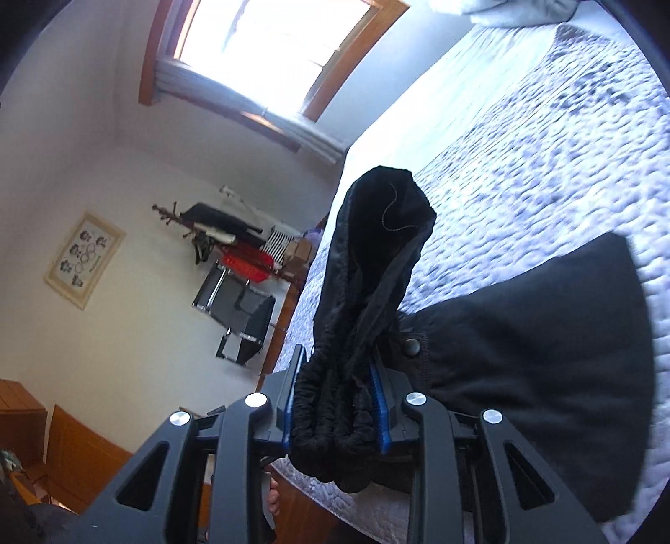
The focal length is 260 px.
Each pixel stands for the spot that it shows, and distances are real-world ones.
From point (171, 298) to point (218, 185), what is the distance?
1.391 m

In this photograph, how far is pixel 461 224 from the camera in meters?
0.382

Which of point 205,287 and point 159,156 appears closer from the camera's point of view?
point 205,287

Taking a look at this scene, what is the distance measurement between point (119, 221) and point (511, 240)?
2978mm

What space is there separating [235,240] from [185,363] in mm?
1201

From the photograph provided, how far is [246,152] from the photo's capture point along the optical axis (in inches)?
88.11

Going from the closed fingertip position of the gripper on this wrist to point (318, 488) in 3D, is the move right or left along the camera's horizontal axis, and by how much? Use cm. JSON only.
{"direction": "left", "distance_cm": 3.1}

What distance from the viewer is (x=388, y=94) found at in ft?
4.992

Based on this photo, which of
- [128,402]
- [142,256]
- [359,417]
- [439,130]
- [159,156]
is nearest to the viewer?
[359,417]

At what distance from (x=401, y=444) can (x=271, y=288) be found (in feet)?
8.338

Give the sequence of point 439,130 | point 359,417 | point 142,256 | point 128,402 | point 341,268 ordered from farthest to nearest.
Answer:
1. point 142,256
2. point 128,402
3. point 439,130
4. point 341,268
5. point 359,417

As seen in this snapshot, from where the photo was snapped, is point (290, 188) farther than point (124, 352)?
Yes

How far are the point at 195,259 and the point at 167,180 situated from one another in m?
1.062

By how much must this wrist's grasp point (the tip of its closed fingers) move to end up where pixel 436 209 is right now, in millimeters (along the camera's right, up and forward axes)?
(202, 190, 344)

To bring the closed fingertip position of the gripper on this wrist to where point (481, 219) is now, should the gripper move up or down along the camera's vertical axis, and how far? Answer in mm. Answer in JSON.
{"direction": "up", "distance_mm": 137}

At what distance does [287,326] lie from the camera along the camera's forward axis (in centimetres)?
254.3

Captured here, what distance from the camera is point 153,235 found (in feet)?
6.769

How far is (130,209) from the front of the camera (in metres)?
1.972

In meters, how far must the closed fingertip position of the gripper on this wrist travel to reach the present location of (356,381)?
0.035

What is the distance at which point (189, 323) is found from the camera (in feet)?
6.787

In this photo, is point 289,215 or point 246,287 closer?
point 246,287

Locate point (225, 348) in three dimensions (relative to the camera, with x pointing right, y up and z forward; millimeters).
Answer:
(-924, -536, 1996)

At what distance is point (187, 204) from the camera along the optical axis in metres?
2.326

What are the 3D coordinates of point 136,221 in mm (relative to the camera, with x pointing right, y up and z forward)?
(-2023, 645, 1990)

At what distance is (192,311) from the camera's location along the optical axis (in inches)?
83.07

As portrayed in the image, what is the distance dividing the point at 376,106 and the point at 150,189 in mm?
2407

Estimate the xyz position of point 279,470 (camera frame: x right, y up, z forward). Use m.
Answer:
(-0.137, -0.453, 0.498)
